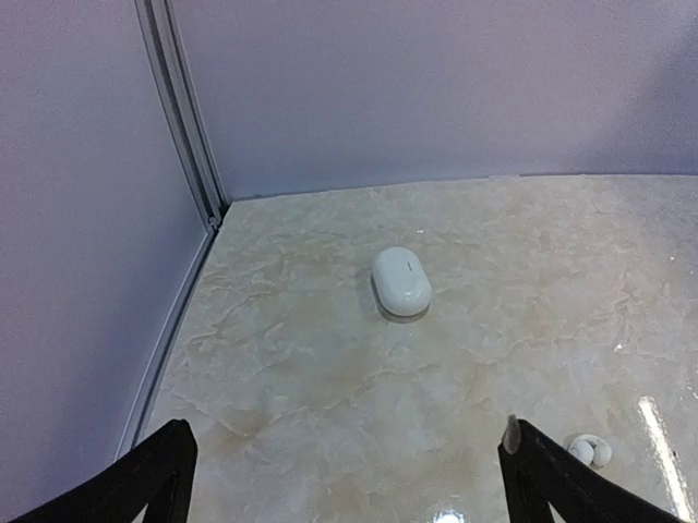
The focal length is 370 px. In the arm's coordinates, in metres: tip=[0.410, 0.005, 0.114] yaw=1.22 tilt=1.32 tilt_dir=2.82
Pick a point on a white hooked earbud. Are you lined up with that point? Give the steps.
White hooked earbud: at (590, 449)
Where the gripper would land if it went straight down: (371, 518)
Gap right in the picture ≈ 0.135 m
Gap up in the picture ≈ 0.018 m
Picture right, in the arm's axes = (cos(yaw), sin(yaw)) = (cos(1.22), sin(1.22)) = (0.344, 0.939)
Picture up, in the arm's axes = (-sin(yaw), cos(yaw)) = (-0.939, 0.344)
Move = gap right · picture right + gap up · picture up = 0.135 · (0.344, 0.939) + 0.018 · (-0.939, 0.344) = (0.030, 0.133) m
Goal = tip + move = (0.410, 0.005) + (0.030, 0.133) = (0.440, 0.138) m
Length of the move = √(0.030² + 0.133²) = 0.136 m
Lined up (within 0.02 m)? 0.136 ≥ 0.02, so no
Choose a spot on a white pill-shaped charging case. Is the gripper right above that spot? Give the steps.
White pill-shaped charging case: at (404, 288)
Where the gripper would land if it went straight down: (371, 518)
Gap right in the picture ≈ 0.032 m
Gap up in the picture ≈ 0.155 m
Picture right, in the arm's axes = (cos(yaw), sin(yaw)) = (cos(1.22), sin(1.22)) = (0.344, 0.939)
Picture up, in the arm's axes = (-sin(yaw), cos(yaw)) = (-0.939, 0.344)
Move = gap right · picture right + gap up · picture up = 0.032 · (0.344, 0.939) + 0.155 · (-0.939, 0.344) = (-0.135, 0.083) m
Goal = tip + move = (0.410, 0.005) + (-0.135, 0.083) = (0.275, 0.088) m
Length of the move = √((-0.135)² + 0.083²) = 0.158 m
Lined up (within 0.02 m)? 0.158 ≥ 0.02, so no
